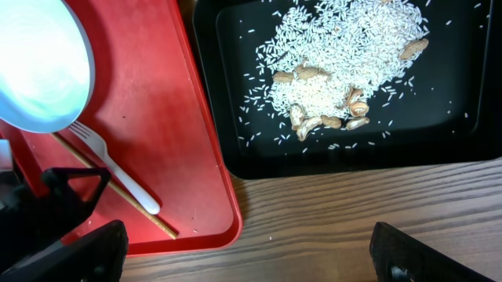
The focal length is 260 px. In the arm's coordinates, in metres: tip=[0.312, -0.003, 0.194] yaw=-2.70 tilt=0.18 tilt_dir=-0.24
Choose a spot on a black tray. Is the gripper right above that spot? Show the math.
Black tray: pixel (436, 137)
Going straight down, the gripper lands at: (274, 116)
Error right in the image ≈ 0.169 m
Error up in the image ≈ -0.016 m
Image right, in the arm's axes = (cos(yaw), sin(yaw)) = (cos(-2.70), sin(-2.70)) = (-0.904, -0.427)
Image up, in the arm's axes = (-sin(yaw), cos(yaw)) = (0.427, -0.904)
Move = error right × image right + error up × image up = 0.169 × (-0.904, -0.427) + (-0.016) × (0.427, -0.904) = (-0.160, -0.058) m
New position = tip + move = (0.312, -0.003) + (-0.160, -0.058) = (0.152, -0.061) m
Length of the move = √((-0.160)² + (-0.058)²) = 0.170 m
Lined up (within 0.02 m)? 0.170 ≥ 0.02, so no
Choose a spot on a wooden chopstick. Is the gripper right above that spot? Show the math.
Wooden chopstick: pixel (112, 184)
Going straight down, the gripper lands at: (274, 116)
Error right in the image ≈ -0.222 m
Error up in the image ≈ -0.105 m
Image right, in the arm's axes = (cos(yaw), sin(yaw)) = (cos(-2.70), sin(-2.70)) = (-0.904, -0.427)
Image up, in the arm's axes = (-sin(yaw), cos(yaw)) = (0.427, -0.904)
Move = error right × image right + error up × image up = -0.222 × (-0.904, -0.427) + (-0.105) × (0.427, -0.904) = (0.156, 0.190) m
New position = tip + move = (0.312, -0.003) + (0.156, 0.190) = (0.468, 0.187) m
Length of the move = √(0.156² + 0.190²) = 0.246 m
Lined up (within 0.02 m)? 0.246 ≥ 0.02, so no
